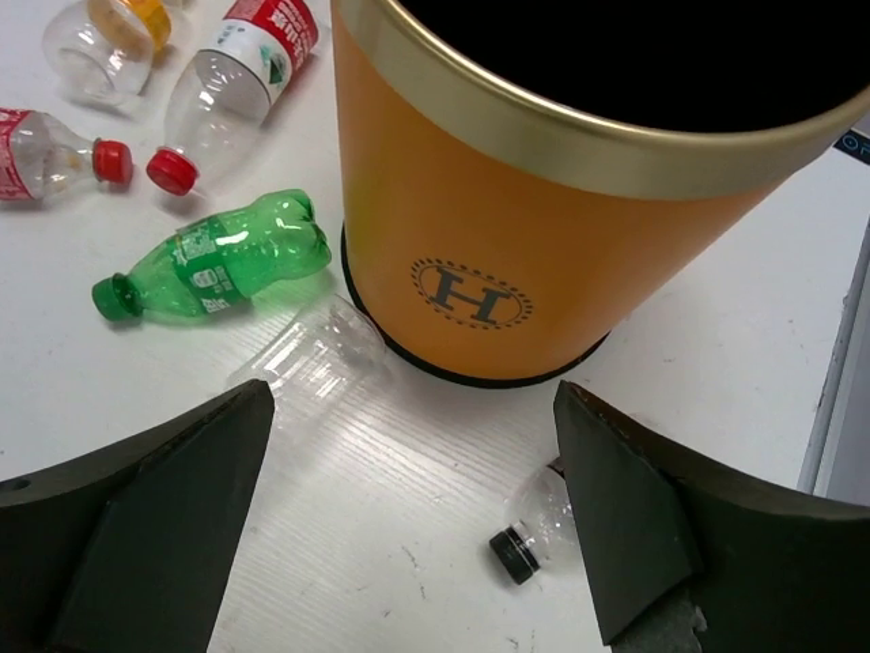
Q1. Would a gripper entering from the right border of the photo reach the yellow cap @ 110,21 sooner than one entering from the left border?
A1. No

Q2. If the yellow cap @ 110,21 slid a bit leftward in the camera's view, would the room between it and the gripper become smaller or larger?
A2. Larger

Q3. Suppose the red cap @ 170,170 stays put and the gripper edges right from the camera's view. Does the gap between them shrink?
A3. No

Q4. If you crop this photo from the bottom edge upward, is the yellow cap @ 110,21 the last of the two to be cut away, compared with the red cap @ 170,170?
A4. Yes

